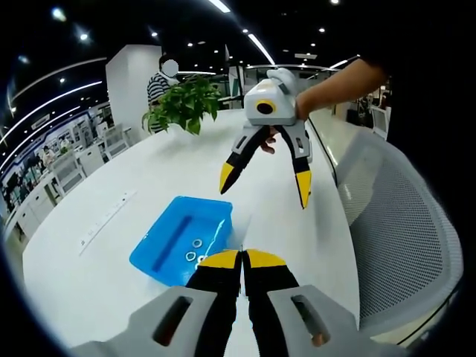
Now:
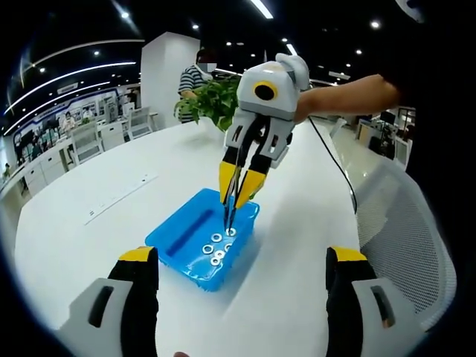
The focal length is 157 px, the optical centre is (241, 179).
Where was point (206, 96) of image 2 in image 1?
[170, 102]
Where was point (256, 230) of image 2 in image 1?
[235, 226]
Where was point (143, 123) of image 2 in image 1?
[119, 140]
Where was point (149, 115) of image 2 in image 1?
[123, 131]
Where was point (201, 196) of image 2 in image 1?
[175, 205]
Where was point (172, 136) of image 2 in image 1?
[147, 148]
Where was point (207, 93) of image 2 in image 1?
[170, 99]
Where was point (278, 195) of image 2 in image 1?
[254, 187]
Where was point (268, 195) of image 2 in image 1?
[244, 190]
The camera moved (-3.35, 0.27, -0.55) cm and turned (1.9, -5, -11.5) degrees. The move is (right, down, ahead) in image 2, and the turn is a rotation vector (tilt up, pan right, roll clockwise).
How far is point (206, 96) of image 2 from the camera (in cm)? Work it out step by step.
Same point in image 1: (170, 102)
Lens distortion: too large to triangulate
Estimated depth ≈ 63.0 cm
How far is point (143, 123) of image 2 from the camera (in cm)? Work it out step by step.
Same point in image 1: (119, 140)
Lens distortion: too large to triangulate
Estimated depth ≈ 236.4 cm
